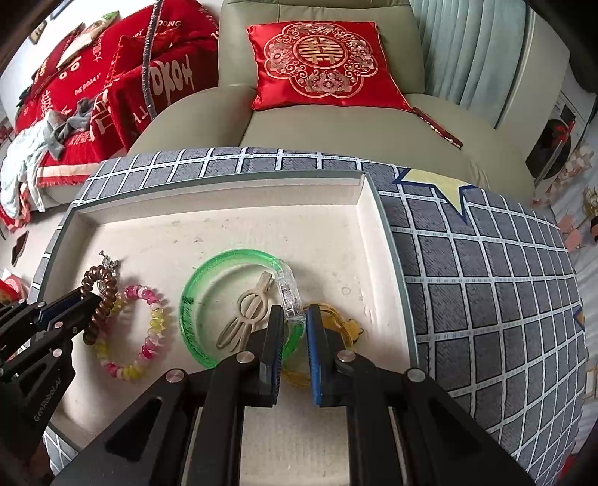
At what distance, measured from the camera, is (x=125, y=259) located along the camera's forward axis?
0.16m

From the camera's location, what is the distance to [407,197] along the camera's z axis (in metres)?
0.19

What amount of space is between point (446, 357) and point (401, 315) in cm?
6.2

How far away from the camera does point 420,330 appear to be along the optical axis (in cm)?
13.1

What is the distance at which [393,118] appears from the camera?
0.42 meters

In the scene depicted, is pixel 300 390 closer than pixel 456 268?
Yes

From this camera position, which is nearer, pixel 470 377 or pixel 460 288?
pixel 470 377

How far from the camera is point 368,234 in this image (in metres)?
0.16

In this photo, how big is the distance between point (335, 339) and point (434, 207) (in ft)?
0.56

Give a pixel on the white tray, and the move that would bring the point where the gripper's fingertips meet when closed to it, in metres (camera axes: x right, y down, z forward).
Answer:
[368,209], offset (0.053, -0.069, 0.026)

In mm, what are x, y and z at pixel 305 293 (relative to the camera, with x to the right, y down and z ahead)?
(8, 24, 144)

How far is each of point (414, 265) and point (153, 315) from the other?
0.19 m

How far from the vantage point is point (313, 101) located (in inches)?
18.29

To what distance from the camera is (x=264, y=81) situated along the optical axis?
0.47 meters

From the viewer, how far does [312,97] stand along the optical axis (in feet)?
1.51

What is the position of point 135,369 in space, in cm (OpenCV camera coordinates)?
(-10.3, 7.4, 11.0)

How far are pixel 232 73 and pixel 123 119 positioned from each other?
0.41 m

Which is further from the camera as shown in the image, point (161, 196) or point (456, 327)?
point (161, 196)
